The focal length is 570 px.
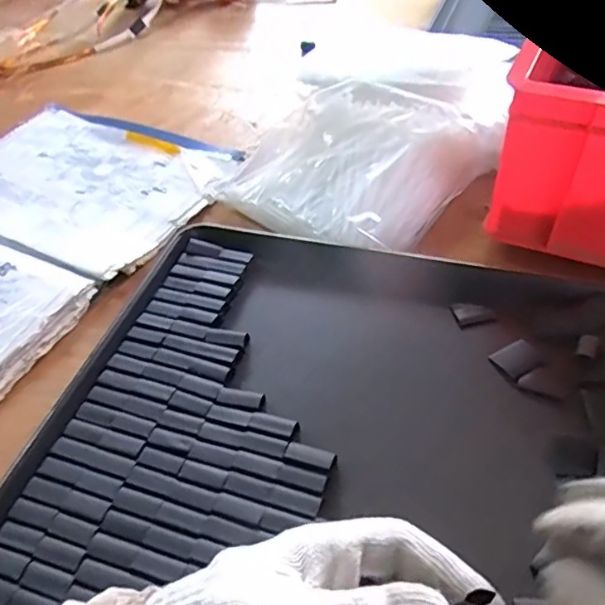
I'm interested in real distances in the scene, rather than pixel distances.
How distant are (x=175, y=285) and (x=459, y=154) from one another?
290mm

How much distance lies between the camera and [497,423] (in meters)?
0.398

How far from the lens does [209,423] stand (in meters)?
0.401

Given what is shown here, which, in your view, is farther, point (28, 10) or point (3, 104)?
point (28, 10)

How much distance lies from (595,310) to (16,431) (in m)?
0.448

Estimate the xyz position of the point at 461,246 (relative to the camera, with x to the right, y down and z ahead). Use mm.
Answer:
(145, -51, 526)

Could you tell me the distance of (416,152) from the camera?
0.532m

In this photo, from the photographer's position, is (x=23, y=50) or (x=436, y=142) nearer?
(x=436, y=142)

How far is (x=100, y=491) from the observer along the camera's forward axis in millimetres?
370

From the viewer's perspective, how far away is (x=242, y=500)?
1.179ft

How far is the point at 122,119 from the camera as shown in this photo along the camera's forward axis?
0.747 m

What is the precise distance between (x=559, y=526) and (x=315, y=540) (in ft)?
0.328

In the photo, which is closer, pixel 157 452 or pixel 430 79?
pixel 157 452

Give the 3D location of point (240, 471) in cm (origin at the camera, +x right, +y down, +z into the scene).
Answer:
(-4.0, 11.0, 37.4)

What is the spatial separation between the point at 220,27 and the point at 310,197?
0.584m

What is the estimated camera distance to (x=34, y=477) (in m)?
0.384

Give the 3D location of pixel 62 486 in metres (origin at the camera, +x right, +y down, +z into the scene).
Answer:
(-0.157, 0.120, 0.377)

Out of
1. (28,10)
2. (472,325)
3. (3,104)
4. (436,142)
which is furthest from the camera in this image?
(28,10)

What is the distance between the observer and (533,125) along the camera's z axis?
1.367 ft

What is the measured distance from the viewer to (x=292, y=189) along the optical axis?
555 millimetres

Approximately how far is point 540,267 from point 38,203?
509 millimetres

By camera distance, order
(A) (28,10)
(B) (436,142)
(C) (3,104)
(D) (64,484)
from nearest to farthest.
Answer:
(D) (64,484)
(B) (436,142)
(C) (3,104)
(A) (28,10)

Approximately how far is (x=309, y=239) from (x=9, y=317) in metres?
0.265
